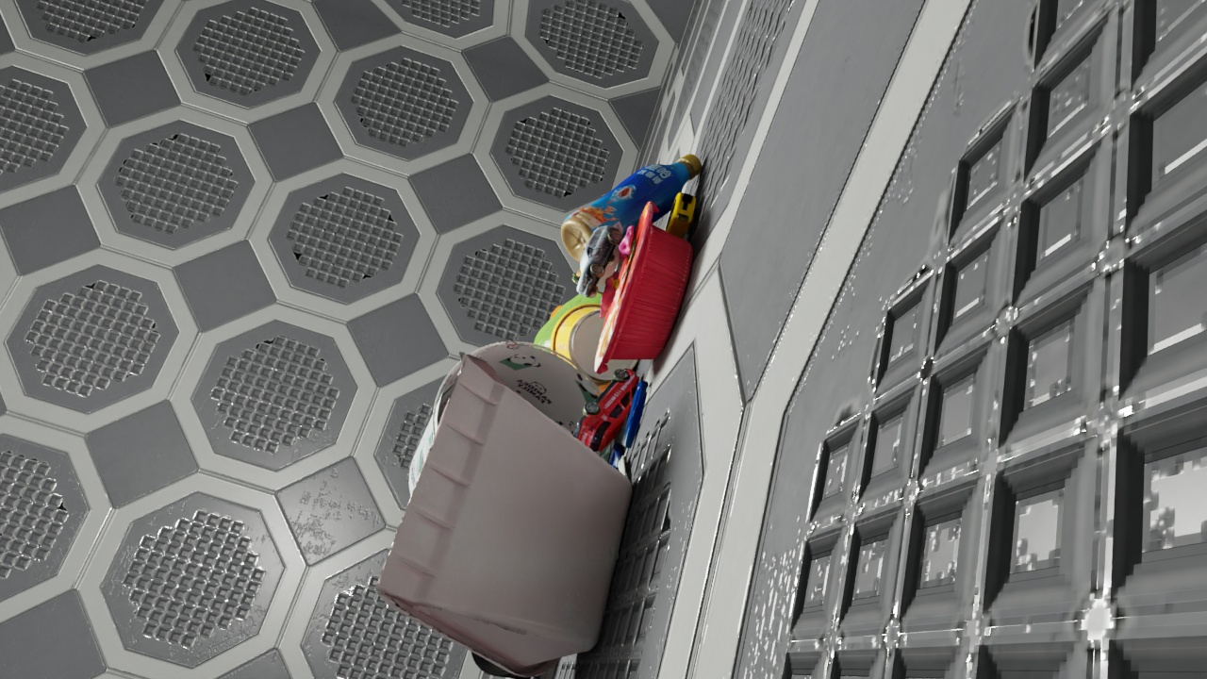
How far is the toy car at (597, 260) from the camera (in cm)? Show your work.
Edges: (613, 225), (580, 295)
True size ≈ 8.3 cm
Size in the image = √((613 − 580)² + (295 − 225)²) = 77 px
Focal length ≈ 870 px
Distance = focal length × true size ÷ size in the image = 870 × 8.3 ÷ 77 = 93.8 cm
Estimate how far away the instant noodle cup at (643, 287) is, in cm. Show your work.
Edges: (654, 205), (595, 371)
True size ≈ 19.4 cm
Size in the image = √((654 − 595)² + (371 − 205)²) = 176 px
Distance = focal length × true size ÷ size in the image = 870 × 19.4 ÷ 176 = 95.9 cm
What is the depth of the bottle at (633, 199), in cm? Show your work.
Edges: (561, 242), (701, 163)
True size ≈ 19.5 cm
Size in the image = √((701 − 561)² + (242 − 163)²) = 161 px
Distance = focal length × true size ÷ size in the image = 870 × 19.5 ÷ 161 = 105.4 cm
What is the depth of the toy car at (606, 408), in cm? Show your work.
Edges: (639, 377), (584, 445)
True size ≈ 10.1 cm
Size in the image = √((639 − 584)² + (445 − 377)²) = 87 px
Distance = focal length × true size ÷ size in the image = 870 × 10.1 ÷ 87 = 101.0 cm
